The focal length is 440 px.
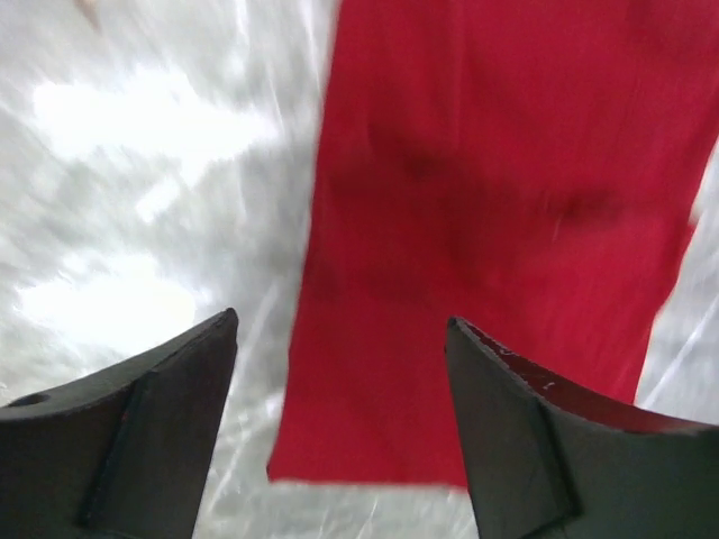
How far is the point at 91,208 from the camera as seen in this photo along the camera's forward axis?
0.219 meters

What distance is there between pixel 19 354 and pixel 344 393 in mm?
176

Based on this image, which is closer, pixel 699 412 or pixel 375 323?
pixel 375 323

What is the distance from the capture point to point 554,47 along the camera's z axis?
0.251 meters

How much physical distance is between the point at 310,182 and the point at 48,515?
19.6 cm

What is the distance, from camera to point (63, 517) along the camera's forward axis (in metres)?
0.067

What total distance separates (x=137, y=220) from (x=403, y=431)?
0.202 metres

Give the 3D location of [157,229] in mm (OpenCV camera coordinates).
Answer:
(-104, -22, 228)

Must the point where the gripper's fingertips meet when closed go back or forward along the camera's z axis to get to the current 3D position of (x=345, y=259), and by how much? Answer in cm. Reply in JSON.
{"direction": "forward", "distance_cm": 10.1}

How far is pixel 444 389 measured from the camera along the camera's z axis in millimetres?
281

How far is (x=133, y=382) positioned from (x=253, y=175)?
16.4 centimetres

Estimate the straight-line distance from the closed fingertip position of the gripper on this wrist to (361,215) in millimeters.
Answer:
109

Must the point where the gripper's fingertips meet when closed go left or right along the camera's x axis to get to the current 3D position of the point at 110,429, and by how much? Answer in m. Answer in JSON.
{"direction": "left", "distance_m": 0.037}

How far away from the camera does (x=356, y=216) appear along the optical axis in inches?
9.66

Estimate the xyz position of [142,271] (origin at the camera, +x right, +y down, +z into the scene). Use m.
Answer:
(-0.114, -0.001, 0.231)

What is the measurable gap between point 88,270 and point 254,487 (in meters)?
0.163

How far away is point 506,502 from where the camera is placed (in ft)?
0.290

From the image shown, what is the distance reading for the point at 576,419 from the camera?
0.215 ft

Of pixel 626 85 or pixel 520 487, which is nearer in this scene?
pixel 520 487

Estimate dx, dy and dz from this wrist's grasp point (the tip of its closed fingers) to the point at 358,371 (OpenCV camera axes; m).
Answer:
(0.006, 0.042, 0.119)

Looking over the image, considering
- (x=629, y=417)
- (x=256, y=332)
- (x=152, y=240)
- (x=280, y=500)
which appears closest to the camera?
(x=629, y=417)

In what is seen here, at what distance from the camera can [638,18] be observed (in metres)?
0.257

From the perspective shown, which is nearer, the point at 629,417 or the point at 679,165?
the point at 629,417

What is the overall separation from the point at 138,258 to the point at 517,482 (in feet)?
0.694

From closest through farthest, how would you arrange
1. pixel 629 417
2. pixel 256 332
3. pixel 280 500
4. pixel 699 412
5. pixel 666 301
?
pixel 629 417 → pixel 256 332 → pixel 280 500 → pixel 666 301 → pixel 699 412

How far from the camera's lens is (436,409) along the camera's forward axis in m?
0.284

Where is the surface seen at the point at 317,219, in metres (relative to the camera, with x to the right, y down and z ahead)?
(-0.022, -0.029, 0.244)
